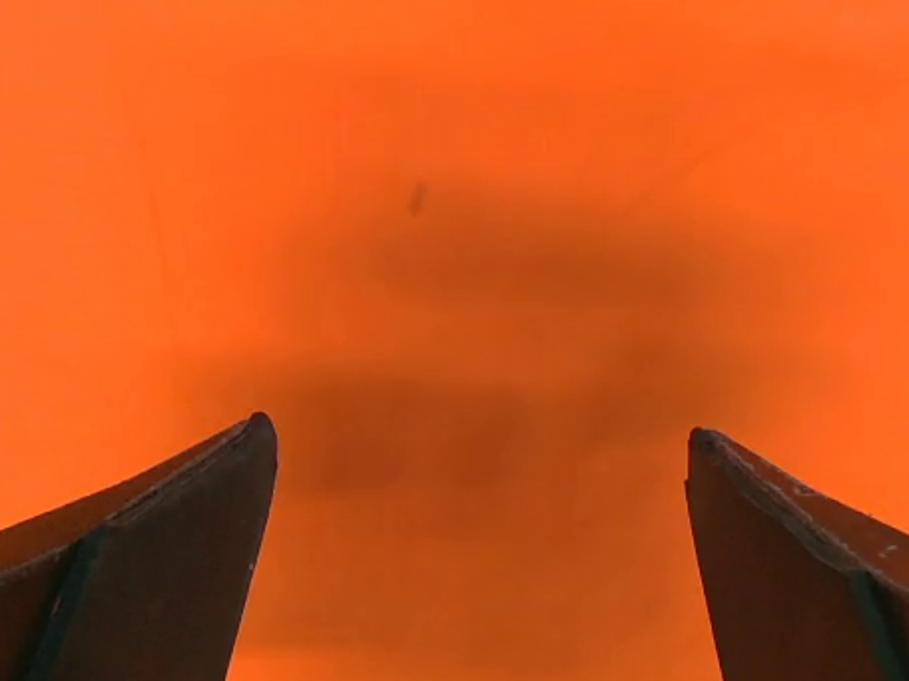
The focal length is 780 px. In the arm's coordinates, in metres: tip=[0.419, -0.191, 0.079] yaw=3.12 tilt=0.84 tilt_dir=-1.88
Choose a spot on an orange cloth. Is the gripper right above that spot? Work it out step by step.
Orange cloth: pixel (501, 176)
Spot straight below the gripper: (420, 398)
Offset right in the image ≈ 0.020 m
Offset up in the image ≈ 0.058 m
Image right, in the arm's axes = (cos(yaw), sin(yaw)) = (cos(3.12), sin(3.12)) = (-1.000, 0.022)
Image up, in the arm's axes = (-sin(yaw), cos(yaw)) = (-0.022, -1.000)
Move = offset right * image right + offset up * image up = 0.020 * (-1.000, 0.022) + 0.058 * (-0.022, -1.000) = (-0.021, -0.058) m
New position = tip + move = (0.419, -0.191) + (-0.021, -0.058) = (0.398, -0.249) m
Length of the move = sqrt((-0.021)^2 + (-0.058)^2) = 0.062 m
Lined up (within 0.02 m)? 0.062 >= 0.02, so no
